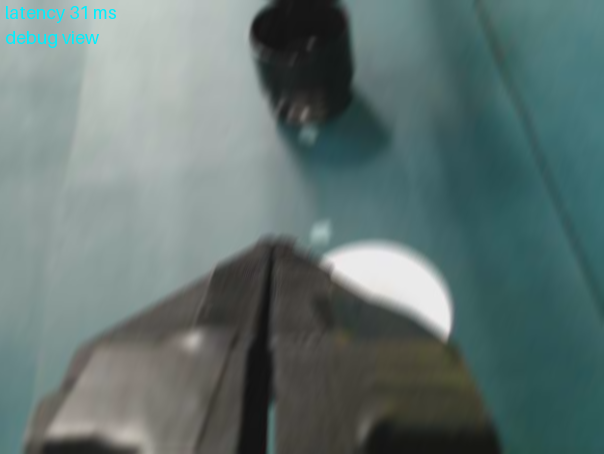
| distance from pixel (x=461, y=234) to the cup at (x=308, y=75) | 15.3 centimeters |
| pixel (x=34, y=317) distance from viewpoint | 42.1 centimeters |
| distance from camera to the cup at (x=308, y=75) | 45.8 centimeters |
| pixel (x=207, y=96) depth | 53.5 centimeters |
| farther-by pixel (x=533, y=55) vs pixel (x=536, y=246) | 11.1 centimeters |
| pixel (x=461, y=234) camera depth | 41.0 centimeters |
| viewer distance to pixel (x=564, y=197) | 41.6 centimeters |
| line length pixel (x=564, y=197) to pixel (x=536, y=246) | 4.4 centimeters |
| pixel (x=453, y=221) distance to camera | 41.7 centimeters |
